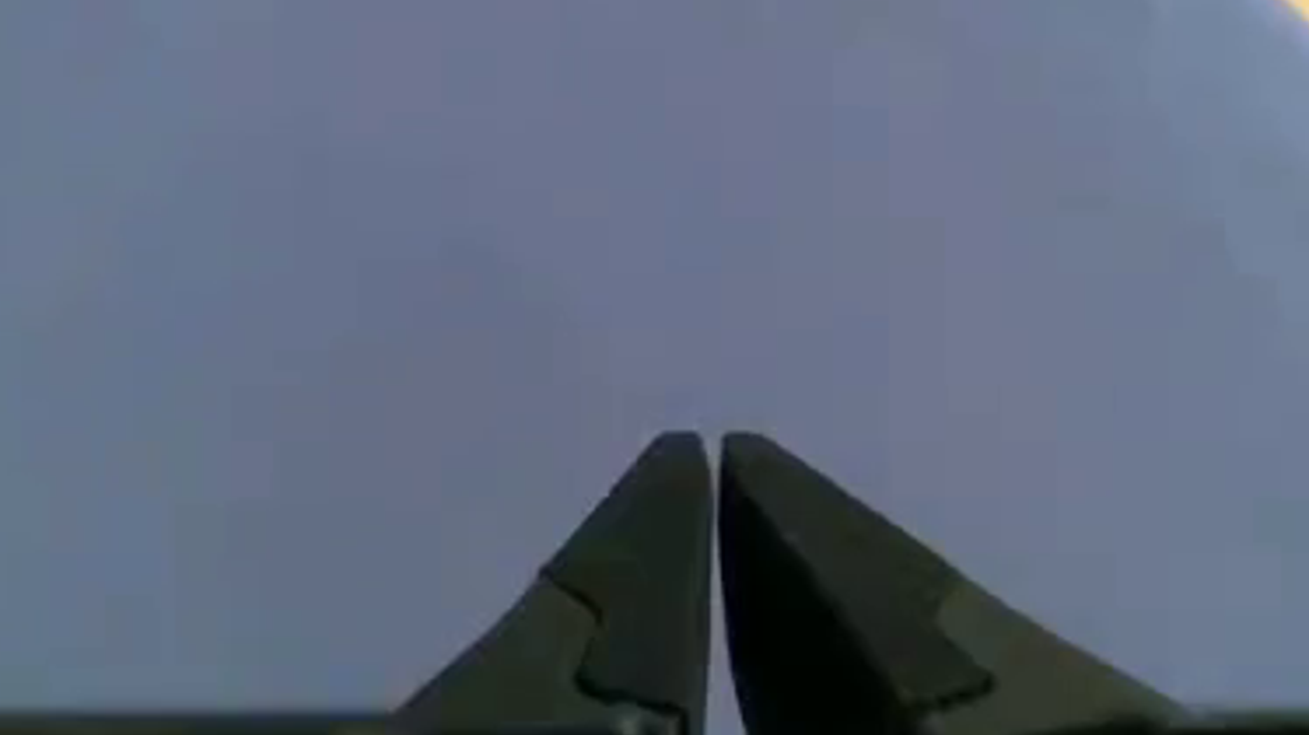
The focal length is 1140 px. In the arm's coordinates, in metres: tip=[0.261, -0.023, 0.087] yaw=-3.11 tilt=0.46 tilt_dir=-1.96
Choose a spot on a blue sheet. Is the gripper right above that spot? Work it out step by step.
Blue sheet: pixel (537, 113)
Where the gripper would land: (578, 442)
Error right in the picture ~ -0.007 m
Error up in the picture ~ 0.055 m
Picture right, in the arm's axes = (cos(yaw), sin(yaw)) = (cos(-3.11), sin(-3.11)) = (-1.000, -0.032)
Picture up, in the arm's axes = (-sin(yaw), cos(yaw)) = (0.032, -1.000)
Move = error right * picture right + error up * picture up = -0.007 * (-1.000, -0.032) + 0.055 * (0.032, -1.000) = (0.009, -0.055) m
Goal = tip + move = (0.261, -0.023) + (0.009, -0.055) = (0.270, -0.078) m
Length of the move = sqrt(0.009**2 + (-0.055)**2) = 0.056 m
Lined up (within 0.02 m)? 0.056 >= 0.02, so no
